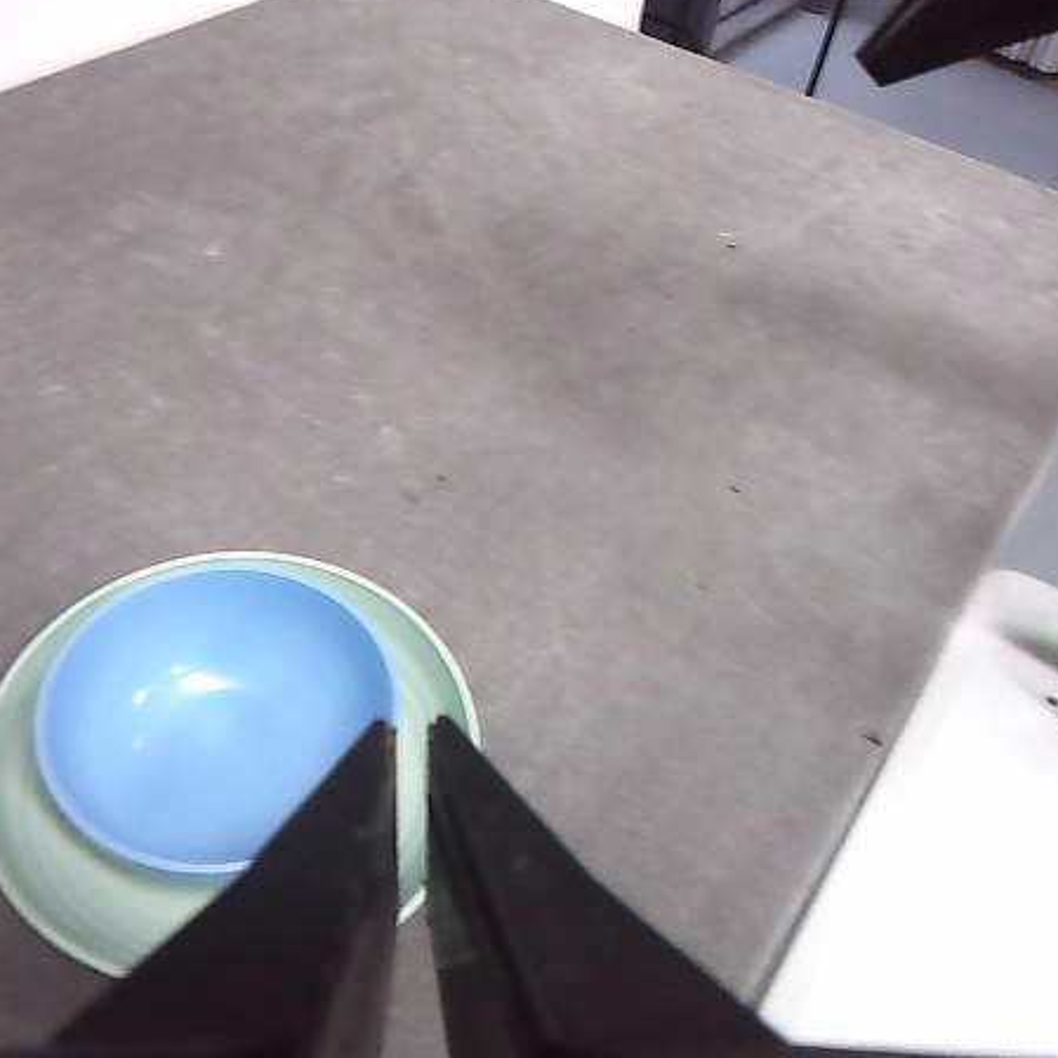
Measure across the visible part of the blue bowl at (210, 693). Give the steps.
Physical size ≈ 13.3 cm
Edges: (78, 828), (322, 592)
Size in the image = √((322 − 78)² + (828 − 592)²) = 339 px
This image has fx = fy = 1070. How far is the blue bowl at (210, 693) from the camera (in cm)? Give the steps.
Depth = focal length × physical size / size in the image = 1070 × 13.3 / 339 = 42.0 cm
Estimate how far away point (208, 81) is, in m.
0.900
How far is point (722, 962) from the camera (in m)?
0.413
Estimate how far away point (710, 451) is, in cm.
62.4
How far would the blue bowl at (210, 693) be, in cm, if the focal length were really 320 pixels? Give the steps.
Depth = focal length × physical size / size in the image = 320 × 13.3 / 339 = 12.6 cm
